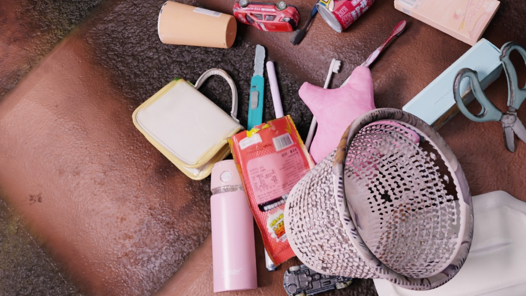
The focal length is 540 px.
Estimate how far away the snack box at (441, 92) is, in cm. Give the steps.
Edges: (420, 118), (500, 49)
True size across the line of sight ≈ 16.5 cm
Size in pixels = √((500 − 420)² + (118 − 49)²) = 106 px
Distance = focal length × true size ÷ size in pixels = 540 × 16.5 ÷ 106 = 84.1 cm
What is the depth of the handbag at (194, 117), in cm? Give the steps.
Edges: (157, 150), (230, 76)
True size across the line of sight ≈ 17.7 cm
Size in pixels = √((230 − 157)² + (150 − 76)²) = 104 px
Distance = focal length × true size ÷ size in pixels = 540 × 17.7 ÷ 104 = 91.9 cm
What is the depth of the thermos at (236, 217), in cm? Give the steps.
Edges: (228, 159), (235, 290)
True size across the line of sight ≈ 20.5 cm
Size in pixels = √((235 − 228)² + (290 − 159)²) = 131 px
Distance = focal length × true size ÷ size in pixels = 540 × 20.5 ÷ 131 = 84.5 cm
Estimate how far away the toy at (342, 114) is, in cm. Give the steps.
Edges: (305, 82), (320, 163)
True size across the line of sight ≈ 12.9 cm
Size in pixels = √((320 − 305)² + (163 − 82)²) = 82 px
Distance = focal length × true size ÷ size in pixels = 540 × 12.9 ÷ 82 = 85.0 cm
